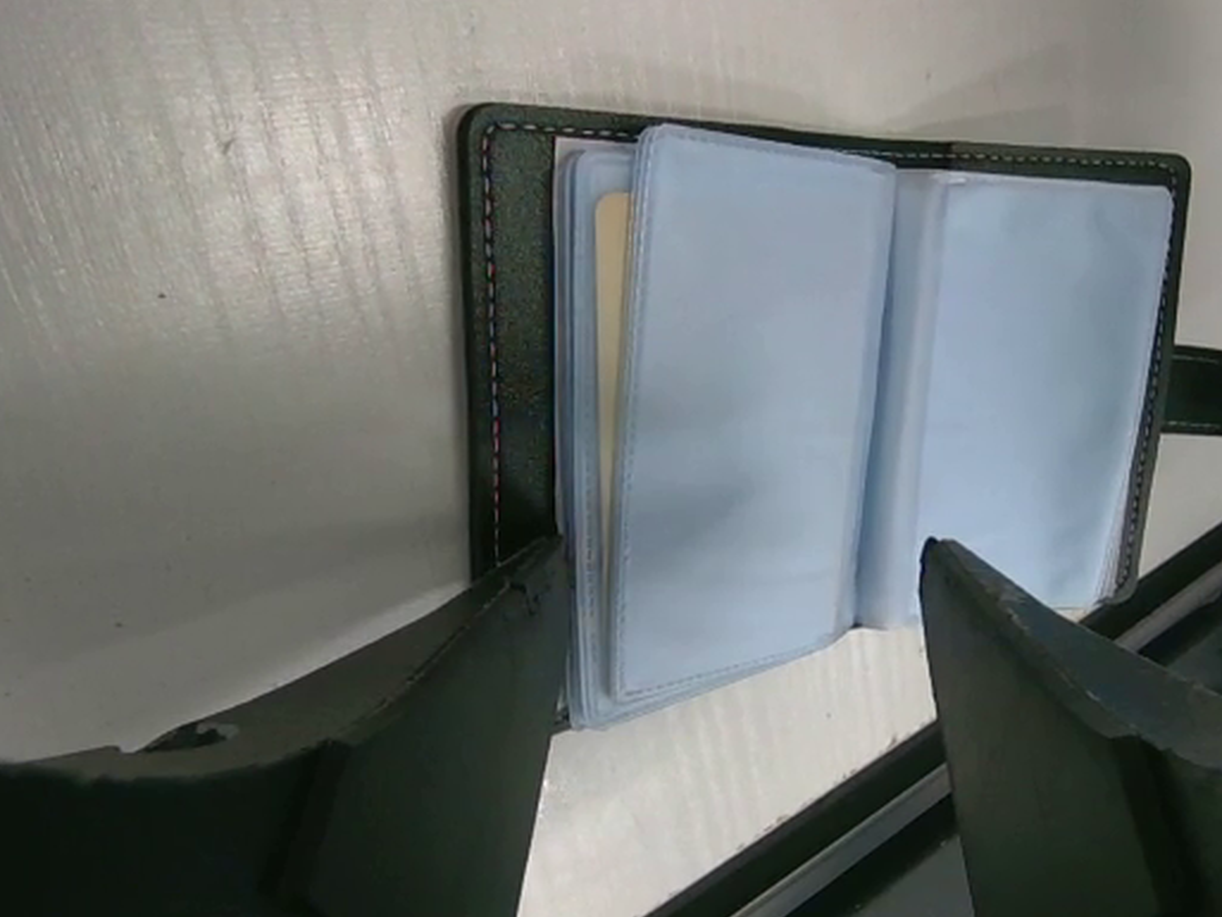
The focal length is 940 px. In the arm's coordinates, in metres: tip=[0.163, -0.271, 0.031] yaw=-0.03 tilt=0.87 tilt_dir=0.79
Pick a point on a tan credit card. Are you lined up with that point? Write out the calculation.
Tan credit card: pixel (613, 210)
Going straight down, the gripper lands at: (694, 534)
Error right in the picture: about -0.014 m
Error up in the picture: about 0.054 m
Picture right, in the arm's axes = (cos(yaw), sin(yaw)) = (cos(-0.03), sin(-0.03)) = (1.000, -0.030)
Picture up, in the arm's axes = (-sin(yaw), cos(yaw)) = (0.030, 1.000)
Move = error right * picture right + error up * picture up = -0.014 * (1.000, -0.030) + 0.054 * (0.030, 1.000) = (-0.012, 0.054) m
Target = tip + move = (0.163, -0.271) + (-0.012, 0.054) = (0.151, -0.217) m
Length of the move = sqrt((-0.012)^2 + 0.054^2) = 0.055 m
Lined up (within 0.02 m)? 0.055 >= 0.02, so no
